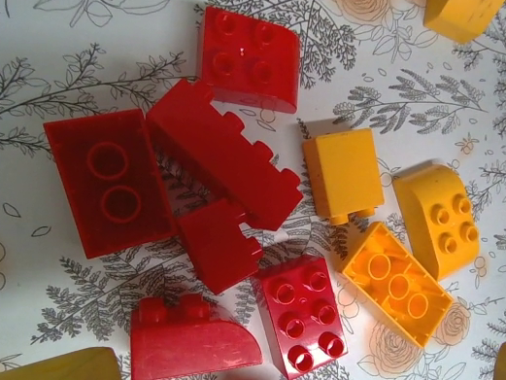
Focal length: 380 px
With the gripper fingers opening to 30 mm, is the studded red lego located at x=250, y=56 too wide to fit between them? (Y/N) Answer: Y.
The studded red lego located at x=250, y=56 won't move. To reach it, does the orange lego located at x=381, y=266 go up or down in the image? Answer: up
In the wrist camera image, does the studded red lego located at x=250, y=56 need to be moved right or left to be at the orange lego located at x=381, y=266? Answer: right
